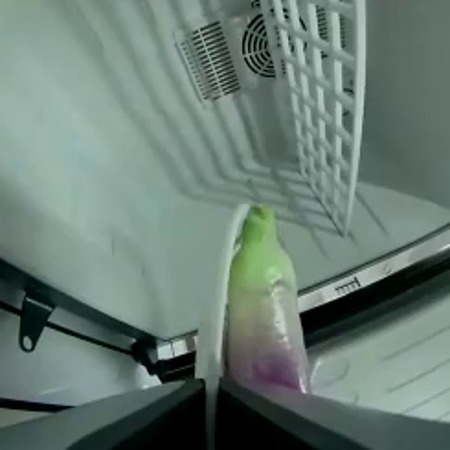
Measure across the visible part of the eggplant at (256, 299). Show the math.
Real span ≈ 2.9 cm
Endpoints: (228, 299), (296, 299)
Span in pixels = 296 - 228 = 68 px
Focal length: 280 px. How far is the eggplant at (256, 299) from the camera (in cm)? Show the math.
Depth = focal length × real span / span in pixels = 280 × 2.9 / 68 = 11.9 cm
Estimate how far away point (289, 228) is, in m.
0.35
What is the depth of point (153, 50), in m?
0.26
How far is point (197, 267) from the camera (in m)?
0.38
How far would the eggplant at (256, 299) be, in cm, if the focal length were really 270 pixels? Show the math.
Depth = focal length × real span / span in pixels = 270 × 2.9 / 68 = 11.5 cm
